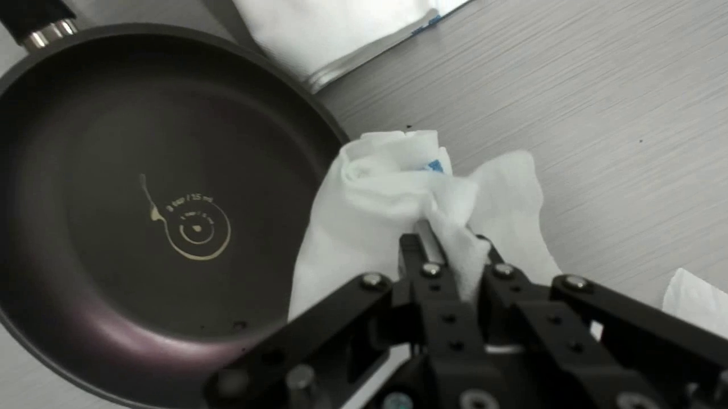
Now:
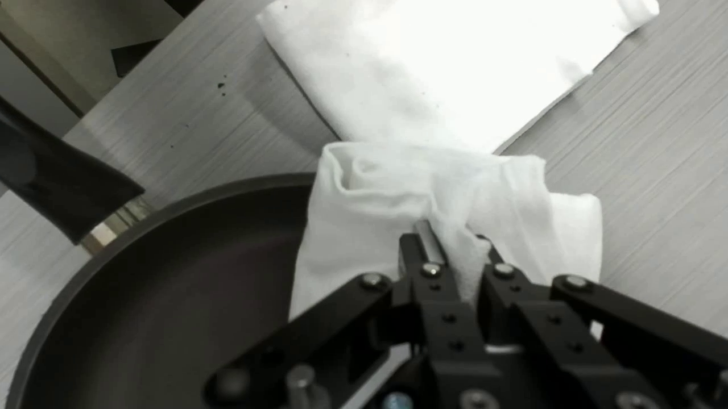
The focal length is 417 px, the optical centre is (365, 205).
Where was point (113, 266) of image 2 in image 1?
[44, 67]
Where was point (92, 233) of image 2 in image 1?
[31, 37]
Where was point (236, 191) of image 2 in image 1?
[138, 30]
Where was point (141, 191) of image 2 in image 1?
[71, 15]
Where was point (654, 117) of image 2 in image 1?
[497, 61]
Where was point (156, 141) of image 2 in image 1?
out of view
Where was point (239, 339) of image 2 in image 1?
[144, 156]
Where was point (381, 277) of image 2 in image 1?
on the gripper
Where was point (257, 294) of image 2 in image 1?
[163, 125]
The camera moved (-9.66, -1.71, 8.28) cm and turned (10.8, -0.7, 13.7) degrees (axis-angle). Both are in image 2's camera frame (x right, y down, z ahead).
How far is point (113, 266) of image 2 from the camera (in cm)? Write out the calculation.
In image 1: (44, 67)
Lens distortion: small
With the camera's turn undone = (44, 67) rotated by (-10.8, 0.7, -13.7) degrees = (47, 225)
Shift in x = 47 - 113 = -66 px
Pixels from centre = 47 - 365 = -318 px
Depth = (focal length * move right - pixels from centre * move ahead) / shift = (417 * (-9.66) - (-318) * 8.28) / (-66) = (-4028.22 - (-2633.04)) / (-66) = -1395.18 / (-66) = 21.1 cm
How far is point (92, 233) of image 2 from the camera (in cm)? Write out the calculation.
In image 1: (31, 37)
Lens distortion: small
With the camera's turn undone = (31, 37) rotated by (-10.8, 0.7, -13.7) degrees = (32, 201)
Shift in x = 32 - 92 = -60 px
Pixels from centre = 32 - 365 = -333 px
Depth = (focal length * move right - pixels from centre * move ahead) / shift = (417 * (-9.66) - (-333) * 8.28) / (-60) = (-4028.22 - (-2757.24)) / (-60) = -1270.98 / (-60) = 21.2 cm
